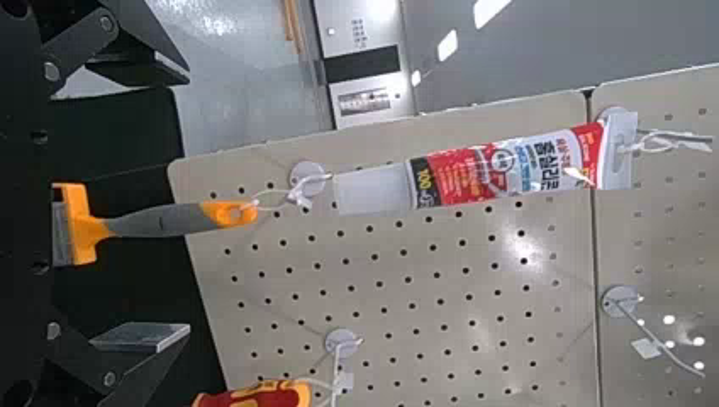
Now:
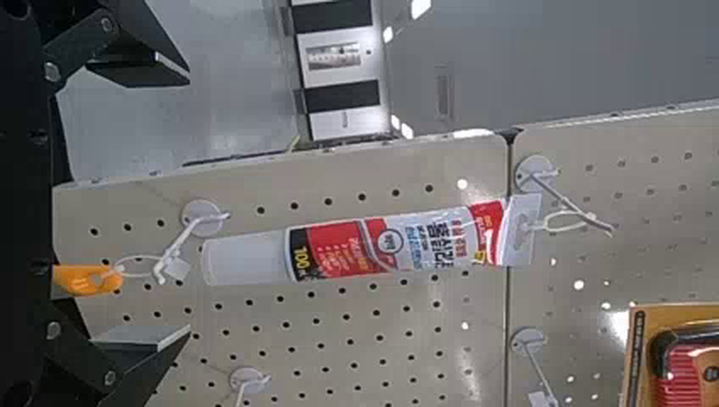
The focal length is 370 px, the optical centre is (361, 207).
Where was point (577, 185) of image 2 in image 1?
hidden
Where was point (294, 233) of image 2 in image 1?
[413, 162]
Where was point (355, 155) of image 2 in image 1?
[444, 115]
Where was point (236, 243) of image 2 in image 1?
[361, 171]
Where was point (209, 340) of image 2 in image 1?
[307, 300]
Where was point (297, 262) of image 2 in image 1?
[420, 182]
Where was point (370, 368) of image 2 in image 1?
[460, 331]
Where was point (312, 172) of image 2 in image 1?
[406, 132]
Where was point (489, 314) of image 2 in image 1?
[577, 271]
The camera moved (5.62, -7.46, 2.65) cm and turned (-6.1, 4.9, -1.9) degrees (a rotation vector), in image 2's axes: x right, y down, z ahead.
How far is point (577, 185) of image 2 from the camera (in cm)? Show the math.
Same point in image 1: hidden, so can't triangulate
Depth ≈ 32.1 cm
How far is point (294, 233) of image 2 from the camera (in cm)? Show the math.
Same point in image 1: (413, 162)
Lens distortion: small
With the camera's turn undone = (413, 162) rotated by (6.1, -4.9, 1.9) degrees = (384, 123)
Shift in y = 123 - 233 = -110 px
Pixels from centre = 123 - 207 = -84 px
Depth = (focal length × move down - pixels from centre × move ahead) / shift = (370 × (-7.46) - (-84) × 2.65) / (-110) = (-2760.2 - (-222.6)) / (-110) = -2537.6 / (-110) = 23.1 cm
